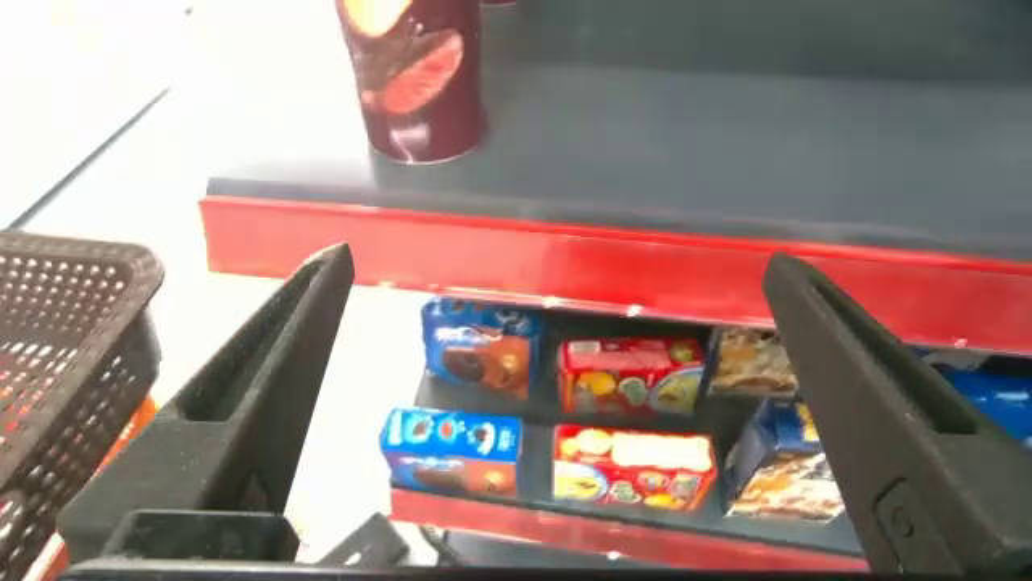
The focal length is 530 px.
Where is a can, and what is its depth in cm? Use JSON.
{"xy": [410, 37], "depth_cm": 21.7}
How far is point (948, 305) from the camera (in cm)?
22.6
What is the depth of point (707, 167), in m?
0.251
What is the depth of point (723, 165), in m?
0.252
